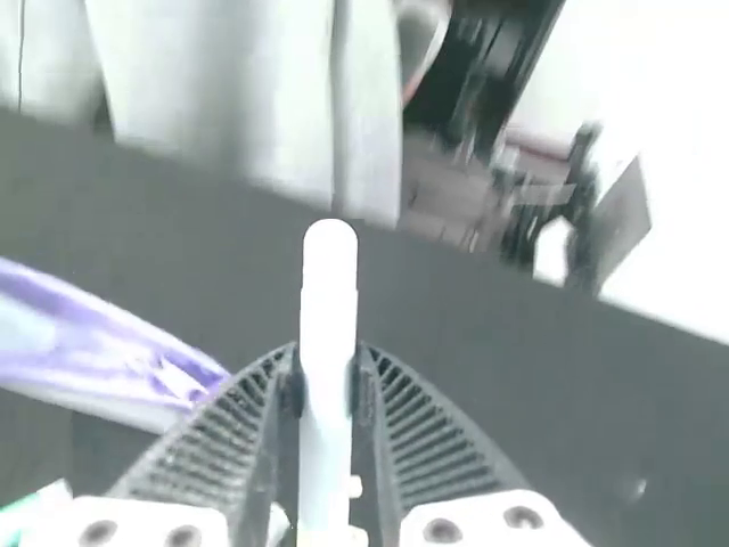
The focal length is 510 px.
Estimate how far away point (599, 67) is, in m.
1.545
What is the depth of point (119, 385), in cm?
19.4
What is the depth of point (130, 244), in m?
0.428
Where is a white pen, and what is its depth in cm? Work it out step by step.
Location: (328, 331)
Endpoints: (303, 382), (350, 384)
Span in the image = √((350 - 303)² + (384 - 382)²) = 47 px
Real span ≈ 1.1 cm
Distance = focal length · real span / span in the image = 510 · 1.1 / 47 = 11.9 cm
